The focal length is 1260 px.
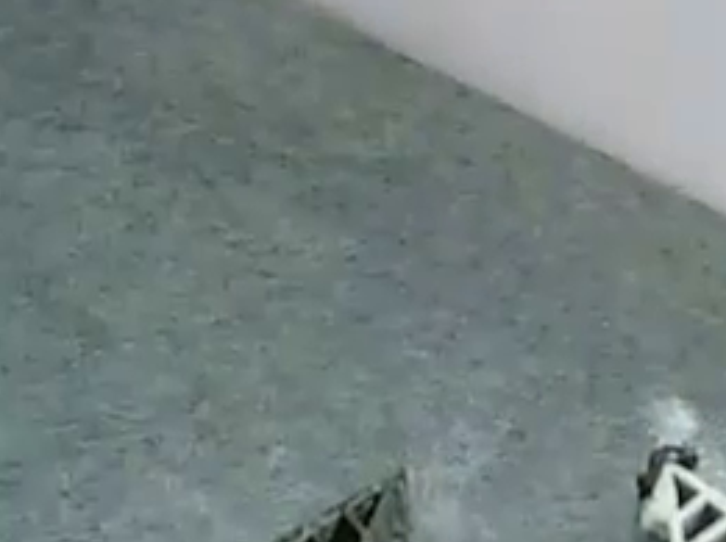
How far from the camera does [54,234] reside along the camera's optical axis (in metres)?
0.498

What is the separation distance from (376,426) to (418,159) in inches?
6.16

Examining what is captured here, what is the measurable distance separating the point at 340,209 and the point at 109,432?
152 millimetres

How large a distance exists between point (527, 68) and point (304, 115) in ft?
0.412

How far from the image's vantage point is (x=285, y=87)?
1.938 ft

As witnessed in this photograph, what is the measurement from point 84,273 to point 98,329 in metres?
0.028

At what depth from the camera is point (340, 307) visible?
0.504 meters

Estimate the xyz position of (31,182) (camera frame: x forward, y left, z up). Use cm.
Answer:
(51.5, 13.2, 3.5)

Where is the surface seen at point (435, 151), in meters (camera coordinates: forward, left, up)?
(0.584, -0.033, 0.055)

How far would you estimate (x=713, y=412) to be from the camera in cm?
50.4

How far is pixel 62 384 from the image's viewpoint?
452 millimetres

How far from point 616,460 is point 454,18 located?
26.6 centimetres

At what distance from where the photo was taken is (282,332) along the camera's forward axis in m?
0.489

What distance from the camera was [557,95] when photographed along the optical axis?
2.079 ft

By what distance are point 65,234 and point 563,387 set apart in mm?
204

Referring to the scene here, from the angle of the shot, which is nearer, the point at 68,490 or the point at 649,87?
the point at 68,490

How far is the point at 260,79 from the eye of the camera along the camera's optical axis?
1.940 ft

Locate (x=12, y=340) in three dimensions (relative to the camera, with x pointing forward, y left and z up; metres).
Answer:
(0.460, 0.125, -0.025)

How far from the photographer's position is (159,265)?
0.500m

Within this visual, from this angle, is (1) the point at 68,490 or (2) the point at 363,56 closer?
(1) the point at 68,490
